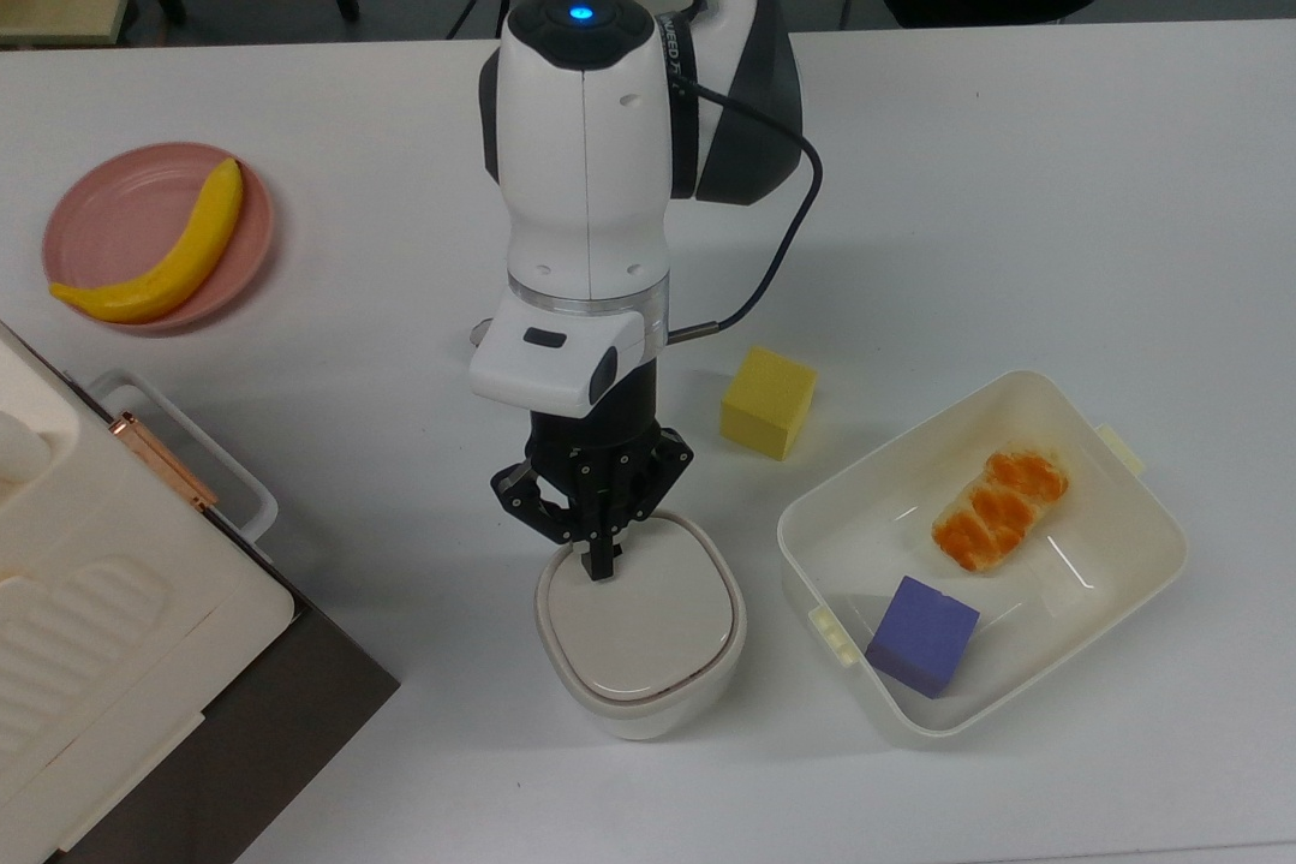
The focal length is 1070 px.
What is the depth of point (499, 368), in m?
0.534
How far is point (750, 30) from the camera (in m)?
0.594
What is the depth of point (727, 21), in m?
0.596
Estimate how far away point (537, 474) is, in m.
0.638
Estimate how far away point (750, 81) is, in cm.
58.4
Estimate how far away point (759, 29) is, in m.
0.595
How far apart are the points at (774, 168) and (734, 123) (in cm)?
3.9
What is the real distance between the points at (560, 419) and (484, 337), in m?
0.076
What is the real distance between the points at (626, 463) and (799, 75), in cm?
24.8
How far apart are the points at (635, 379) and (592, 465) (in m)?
0.079
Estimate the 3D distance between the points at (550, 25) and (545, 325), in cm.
14.8
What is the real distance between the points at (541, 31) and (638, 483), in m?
0.305
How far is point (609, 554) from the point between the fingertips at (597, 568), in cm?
2.4
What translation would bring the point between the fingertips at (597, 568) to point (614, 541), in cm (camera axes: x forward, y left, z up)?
-1.7, -1.3, 2.0
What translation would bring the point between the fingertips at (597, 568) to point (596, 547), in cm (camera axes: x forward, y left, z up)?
-2.8, -0.3, 1.7
